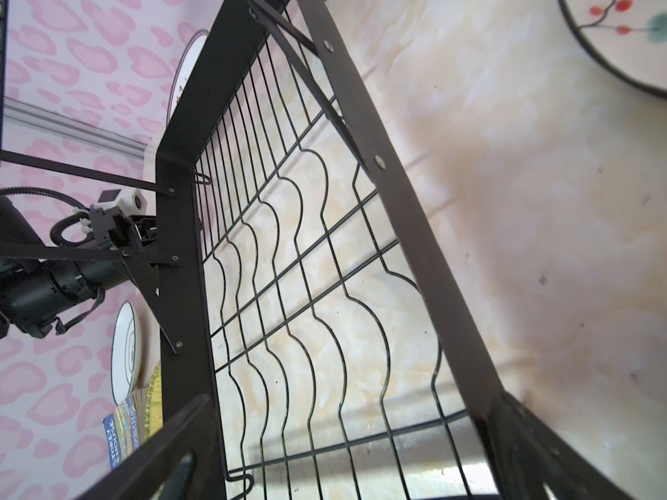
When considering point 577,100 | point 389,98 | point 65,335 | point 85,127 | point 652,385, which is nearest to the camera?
point 652,385

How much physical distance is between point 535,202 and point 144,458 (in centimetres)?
17.9

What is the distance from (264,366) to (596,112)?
0.980 feet

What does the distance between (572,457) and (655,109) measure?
0.461 feet

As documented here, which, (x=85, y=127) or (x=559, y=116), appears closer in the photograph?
(x=559, y=116)

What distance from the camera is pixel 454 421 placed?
155 millimetres

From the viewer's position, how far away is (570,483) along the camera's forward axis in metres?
0.06

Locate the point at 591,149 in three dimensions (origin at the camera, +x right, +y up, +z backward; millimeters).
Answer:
(121, 44, -125)

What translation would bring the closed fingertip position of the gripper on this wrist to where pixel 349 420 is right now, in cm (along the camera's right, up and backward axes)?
(0.7, -6.6, -11.0)

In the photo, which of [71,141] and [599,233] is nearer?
[599,233]

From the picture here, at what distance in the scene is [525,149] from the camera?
5.68 inches

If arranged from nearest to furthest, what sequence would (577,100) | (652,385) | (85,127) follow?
(652,385)
(577,100)
(85,127)

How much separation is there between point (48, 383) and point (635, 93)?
0.94 m

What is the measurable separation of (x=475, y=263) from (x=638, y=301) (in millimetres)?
66

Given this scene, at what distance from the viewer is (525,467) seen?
0.07 m

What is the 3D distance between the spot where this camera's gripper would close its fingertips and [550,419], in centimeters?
10.6

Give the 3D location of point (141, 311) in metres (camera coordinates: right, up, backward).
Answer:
(-0.400, -0.120, -0.612)

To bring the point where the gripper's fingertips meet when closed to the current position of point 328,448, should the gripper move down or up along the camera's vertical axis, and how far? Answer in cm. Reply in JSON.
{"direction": "down", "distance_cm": 9.1}

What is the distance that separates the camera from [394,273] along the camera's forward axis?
18.9 cm

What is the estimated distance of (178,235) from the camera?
0.36 metres

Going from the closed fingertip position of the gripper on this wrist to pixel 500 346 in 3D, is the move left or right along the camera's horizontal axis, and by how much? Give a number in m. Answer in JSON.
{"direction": "right", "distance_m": 0.084}

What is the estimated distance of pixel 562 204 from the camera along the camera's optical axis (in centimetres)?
13.0

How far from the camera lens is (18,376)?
594 mm

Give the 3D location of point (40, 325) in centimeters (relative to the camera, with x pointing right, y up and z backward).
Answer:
(-32.0, -7.7, -32.6)

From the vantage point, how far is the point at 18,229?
1.004 ft

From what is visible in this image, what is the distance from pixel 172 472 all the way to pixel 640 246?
0.608 ft

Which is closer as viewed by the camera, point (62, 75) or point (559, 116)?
point (559, 116)
